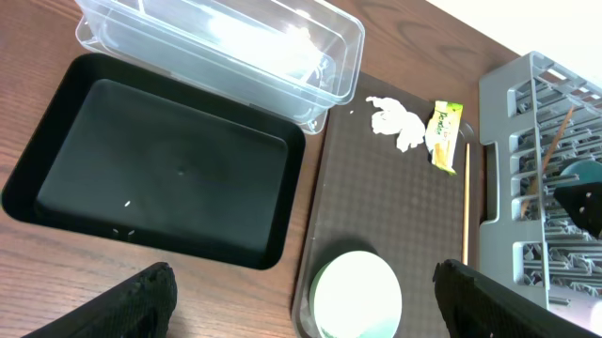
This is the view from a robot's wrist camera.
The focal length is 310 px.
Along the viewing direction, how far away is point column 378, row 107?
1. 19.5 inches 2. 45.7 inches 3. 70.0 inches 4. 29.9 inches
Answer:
1.
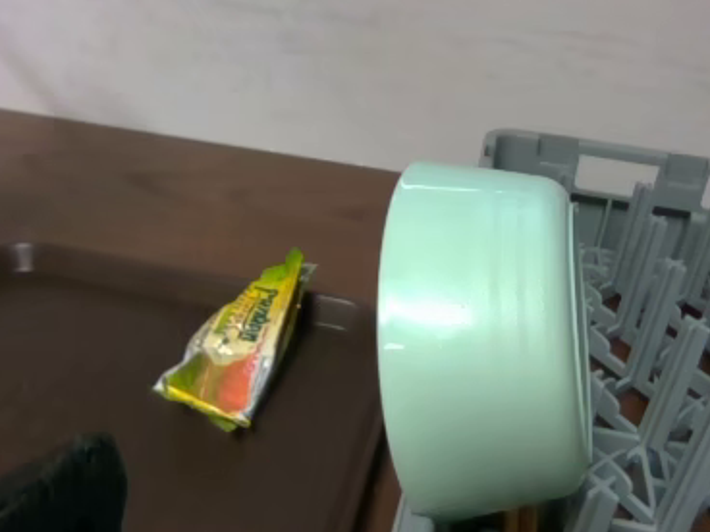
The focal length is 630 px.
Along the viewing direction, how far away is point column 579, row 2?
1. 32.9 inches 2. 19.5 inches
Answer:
2.
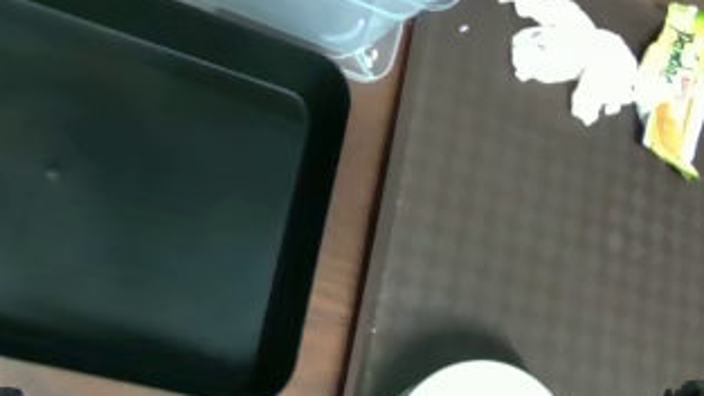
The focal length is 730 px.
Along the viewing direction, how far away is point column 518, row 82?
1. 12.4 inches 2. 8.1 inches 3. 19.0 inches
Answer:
3.
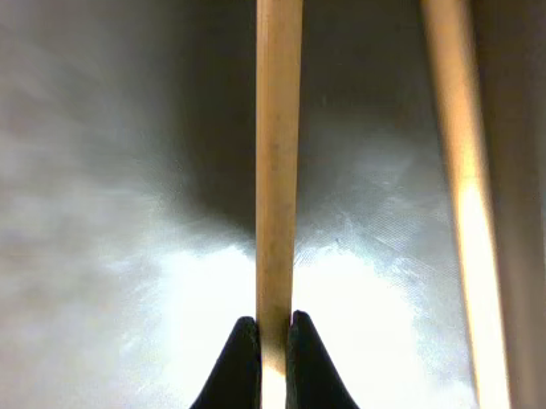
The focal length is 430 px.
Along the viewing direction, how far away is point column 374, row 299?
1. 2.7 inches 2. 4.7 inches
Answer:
2.
